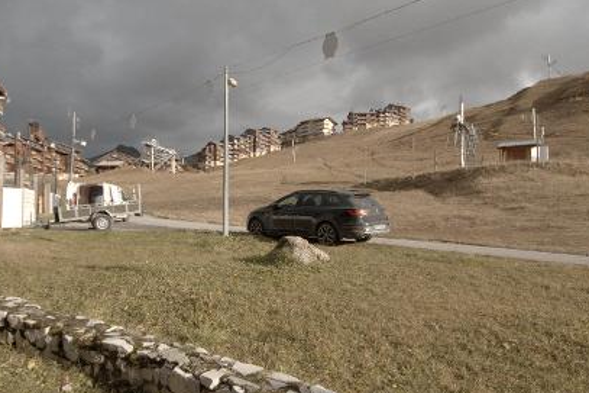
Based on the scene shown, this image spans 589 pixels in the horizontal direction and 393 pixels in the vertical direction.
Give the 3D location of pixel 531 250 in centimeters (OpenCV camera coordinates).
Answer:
(683, 159, 1504)

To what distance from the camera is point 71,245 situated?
12943 mm

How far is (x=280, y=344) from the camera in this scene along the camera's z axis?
18.4 ft

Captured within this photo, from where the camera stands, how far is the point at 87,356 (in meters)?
4.67

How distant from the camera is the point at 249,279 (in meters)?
8.74

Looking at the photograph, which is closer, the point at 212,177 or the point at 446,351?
the point at 446,351

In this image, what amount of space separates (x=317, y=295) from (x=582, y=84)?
287 feet

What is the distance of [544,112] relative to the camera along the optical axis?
76.9 meters

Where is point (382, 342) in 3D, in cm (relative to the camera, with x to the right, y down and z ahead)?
(101, 171, 578)

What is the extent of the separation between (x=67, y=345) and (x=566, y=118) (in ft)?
252

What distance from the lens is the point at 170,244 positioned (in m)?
13.9

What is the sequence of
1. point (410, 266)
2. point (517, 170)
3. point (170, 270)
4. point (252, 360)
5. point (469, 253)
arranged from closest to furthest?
point (252, 360) → point (170, 270) → point (410, 266) → point (469, 253) → point (517, 170)

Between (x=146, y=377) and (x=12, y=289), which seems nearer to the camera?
(x=146, y=377)

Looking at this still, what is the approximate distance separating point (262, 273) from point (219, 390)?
537cm

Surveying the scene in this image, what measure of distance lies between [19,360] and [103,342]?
1061mm

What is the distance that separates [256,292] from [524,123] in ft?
250

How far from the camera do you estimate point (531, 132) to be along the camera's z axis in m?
70.1

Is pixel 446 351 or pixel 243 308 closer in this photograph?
pixel 446 351

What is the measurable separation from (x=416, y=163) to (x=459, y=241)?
44937 mm

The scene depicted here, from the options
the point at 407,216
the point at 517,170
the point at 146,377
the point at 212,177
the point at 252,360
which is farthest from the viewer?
the point at 212,177

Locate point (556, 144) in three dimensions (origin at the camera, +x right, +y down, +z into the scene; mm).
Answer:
(29348, -5797, 59317)

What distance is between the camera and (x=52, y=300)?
6.86m

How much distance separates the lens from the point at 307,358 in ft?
17.2
